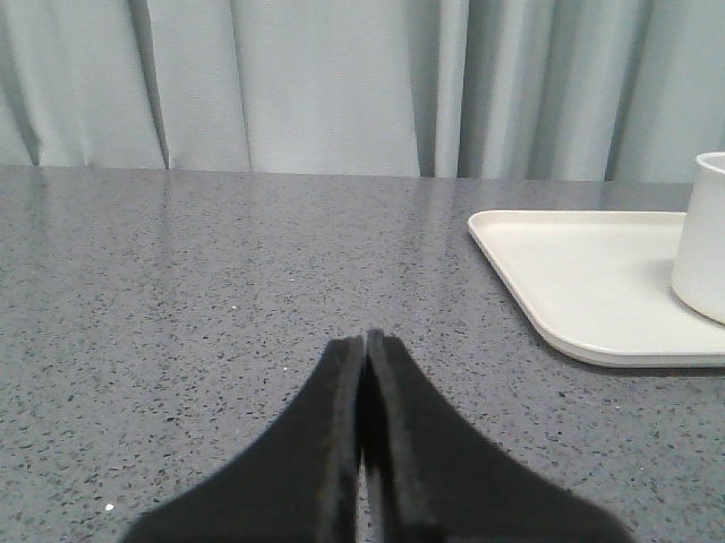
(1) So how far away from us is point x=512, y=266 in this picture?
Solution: Approx. 39.0cm.
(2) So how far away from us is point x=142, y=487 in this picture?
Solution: Approx. 19.9cm.
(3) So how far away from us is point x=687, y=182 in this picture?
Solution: Approx. 63.8cm.
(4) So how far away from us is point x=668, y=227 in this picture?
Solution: Approx. 47.4cm.
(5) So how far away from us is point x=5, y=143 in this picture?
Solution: Approx. 57.2cm.
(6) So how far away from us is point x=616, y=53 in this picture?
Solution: Approx. 56.8cm.
